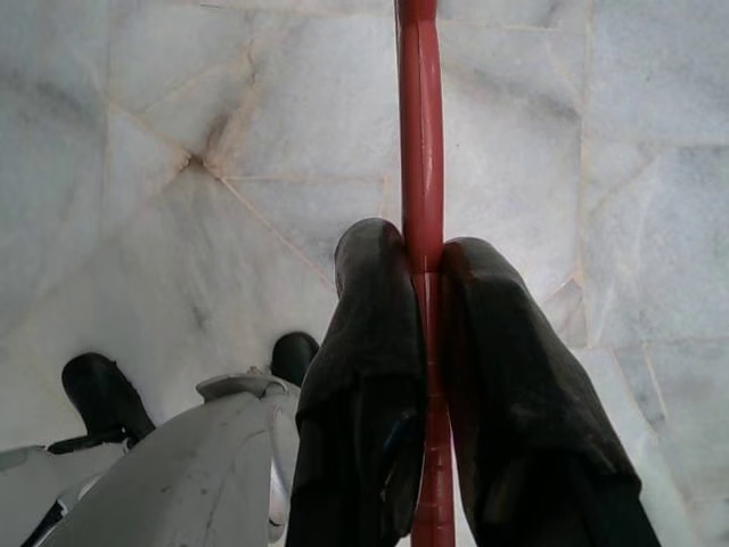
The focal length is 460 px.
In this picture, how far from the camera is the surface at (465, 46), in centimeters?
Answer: ~65.5 cm
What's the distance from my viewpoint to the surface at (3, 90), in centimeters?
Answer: ~61.5 cm
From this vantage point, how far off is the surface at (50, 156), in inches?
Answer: ~24.3 in
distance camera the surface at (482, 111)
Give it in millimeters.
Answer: ~656 mm
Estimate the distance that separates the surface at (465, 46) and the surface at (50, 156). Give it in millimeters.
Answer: ~591 mm
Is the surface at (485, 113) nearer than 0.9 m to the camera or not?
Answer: Yes
